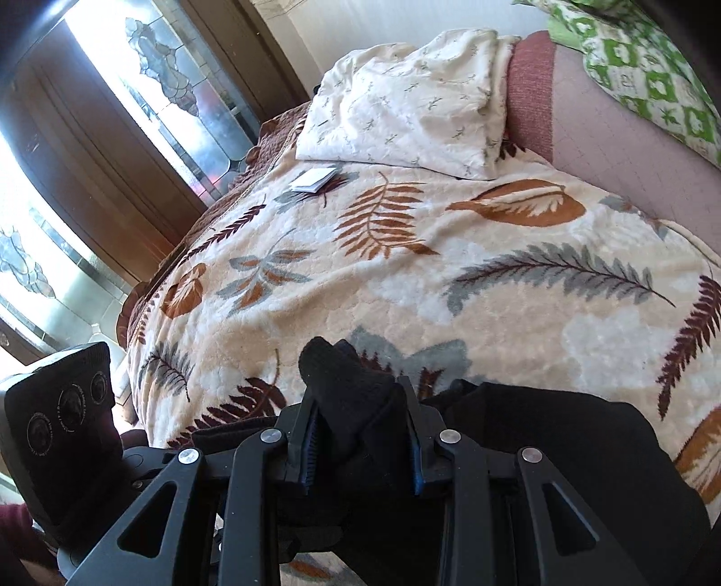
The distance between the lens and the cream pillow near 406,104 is 0.317 metres.
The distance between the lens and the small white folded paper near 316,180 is 0.421 metres.
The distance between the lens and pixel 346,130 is 0.397 metres.
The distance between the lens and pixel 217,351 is 0.282 metres.
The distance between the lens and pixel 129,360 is 0.430 metres.
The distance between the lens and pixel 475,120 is 0.291 metres.
